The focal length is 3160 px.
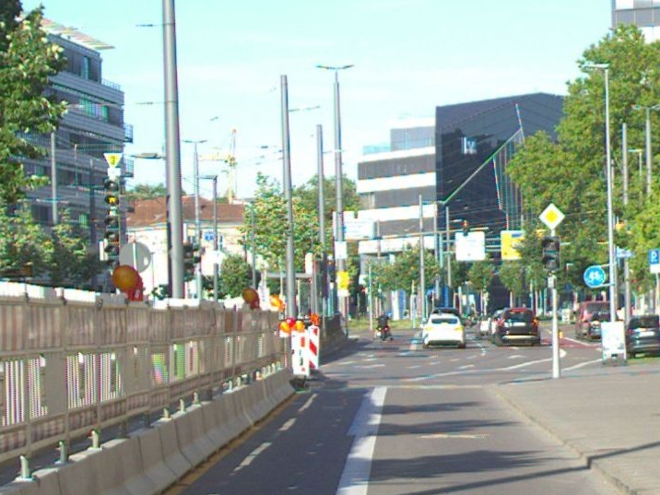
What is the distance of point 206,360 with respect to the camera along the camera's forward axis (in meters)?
30.8

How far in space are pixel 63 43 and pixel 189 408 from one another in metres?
9.36

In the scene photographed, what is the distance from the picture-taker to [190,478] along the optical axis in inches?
1015

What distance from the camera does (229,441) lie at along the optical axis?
1235 inches

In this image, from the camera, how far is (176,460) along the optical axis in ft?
84.9

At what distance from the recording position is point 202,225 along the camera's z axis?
6392 centimetres

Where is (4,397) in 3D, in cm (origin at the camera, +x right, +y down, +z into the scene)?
(-165, 76, 1606)

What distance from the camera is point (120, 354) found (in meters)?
22.5

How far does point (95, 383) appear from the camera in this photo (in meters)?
20.6

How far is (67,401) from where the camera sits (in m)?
19.1

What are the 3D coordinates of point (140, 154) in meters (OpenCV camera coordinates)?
(-3.68, -1.79, 61.73)

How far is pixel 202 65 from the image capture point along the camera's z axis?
64024 mm

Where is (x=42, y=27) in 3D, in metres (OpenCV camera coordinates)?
(-3.36, -2.56, 37.26)
